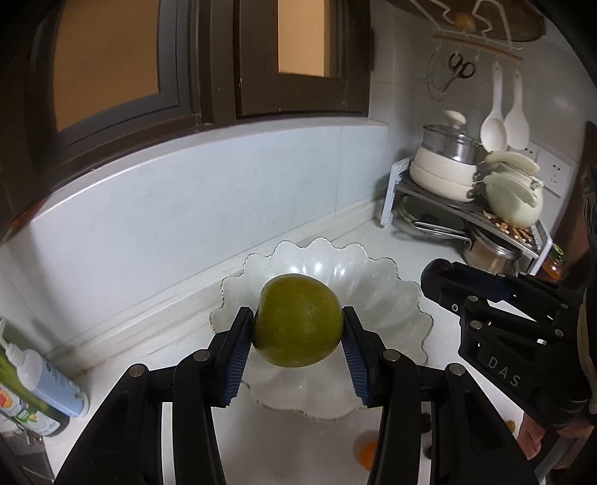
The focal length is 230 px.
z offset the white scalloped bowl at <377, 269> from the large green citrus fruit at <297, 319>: 10.1 inches.
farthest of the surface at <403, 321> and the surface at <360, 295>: The surface at <360, 295>.
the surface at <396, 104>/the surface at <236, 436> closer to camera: The surface at <236, 436>.
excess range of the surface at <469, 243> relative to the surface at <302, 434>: 8.2 inches.
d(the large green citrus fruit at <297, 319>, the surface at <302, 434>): 8.4 inches.
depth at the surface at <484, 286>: 4.9 inches.
